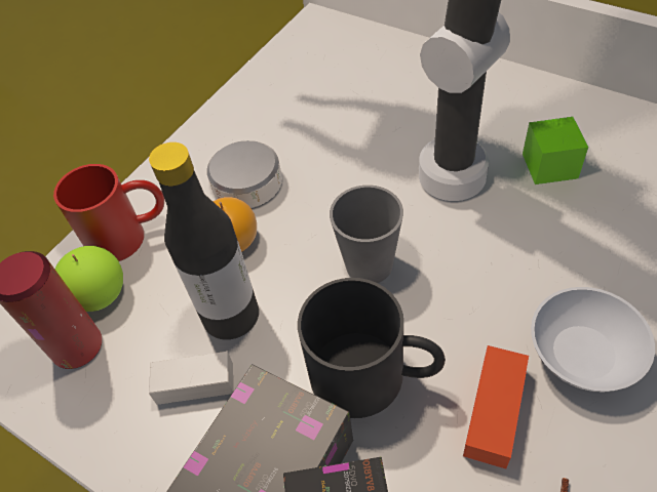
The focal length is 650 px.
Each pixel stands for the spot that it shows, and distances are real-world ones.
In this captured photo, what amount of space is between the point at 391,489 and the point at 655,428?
23.6 centimetres

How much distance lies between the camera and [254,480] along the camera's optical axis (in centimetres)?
50.4

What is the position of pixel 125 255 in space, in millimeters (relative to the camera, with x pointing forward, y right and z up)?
(727, -226, -11)

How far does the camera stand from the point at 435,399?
601 mm

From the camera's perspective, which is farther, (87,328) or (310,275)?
(310,275)

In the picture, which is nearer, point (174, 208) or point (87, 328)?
point (174, 208)

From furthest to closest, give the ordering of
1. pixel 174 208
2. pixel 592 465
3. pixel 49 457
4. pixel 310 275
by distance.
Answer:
pixel 310 275 > pixel 49 457 > pixel 592 465 > pixel 174 208

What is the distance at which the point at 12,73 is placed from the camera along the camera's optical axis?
96.45 inches

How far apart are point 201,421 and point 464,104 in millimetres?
397

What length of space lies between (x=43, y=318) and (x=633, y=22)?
0.706 metres

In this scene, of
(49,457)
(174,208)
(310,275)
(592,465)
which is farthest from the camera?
(310,275)

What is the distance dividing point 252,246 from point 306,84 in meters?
0.278

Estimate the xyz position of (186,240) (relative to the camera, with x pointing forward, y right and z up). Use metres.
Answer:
(0.537, -0.117, 0.005)

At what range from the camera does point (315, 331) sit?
1.984 feet

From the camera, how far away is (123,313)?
2.253 ft

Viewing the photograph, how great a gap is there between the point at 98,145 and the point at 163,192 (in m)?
1.805

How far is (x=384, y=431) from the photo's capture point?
587mm

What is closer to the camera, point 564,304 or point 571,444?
point 571,444

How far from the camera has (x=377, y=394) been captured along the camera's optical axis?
1.852 feet

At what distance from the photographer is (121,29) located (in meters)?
2.566

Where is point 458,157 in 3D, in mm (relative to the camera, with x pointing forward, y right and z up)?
(704, 140, 96)

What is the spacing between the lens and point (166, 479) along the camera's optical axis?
22.71 inches

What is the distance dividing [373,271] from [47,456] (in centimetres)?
35.1
